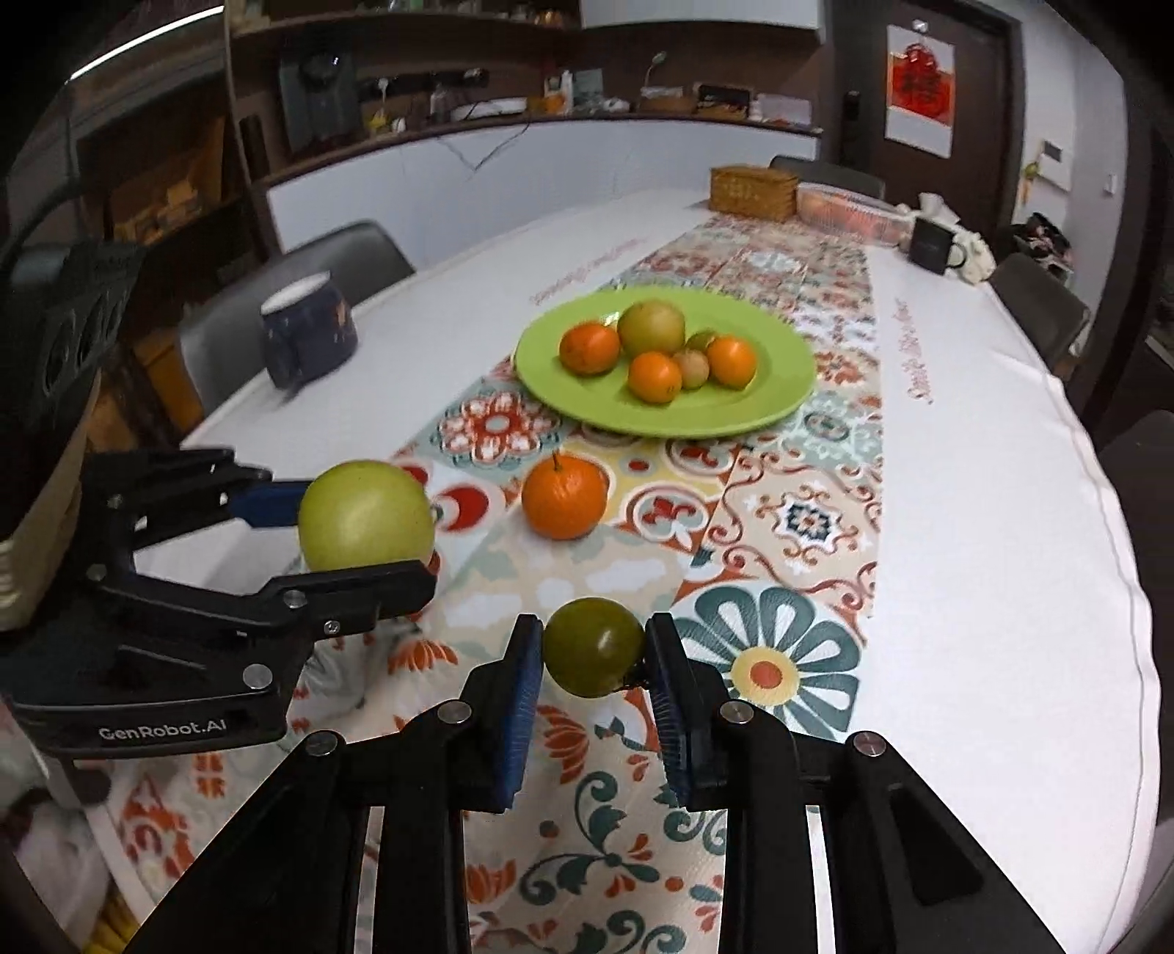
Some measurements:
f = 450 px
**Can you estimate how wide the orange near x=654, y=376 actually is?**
3.5 cm

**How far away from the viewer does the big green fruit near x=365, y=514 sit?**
12.3 cm

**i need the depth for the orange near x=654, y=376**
26.8 cm

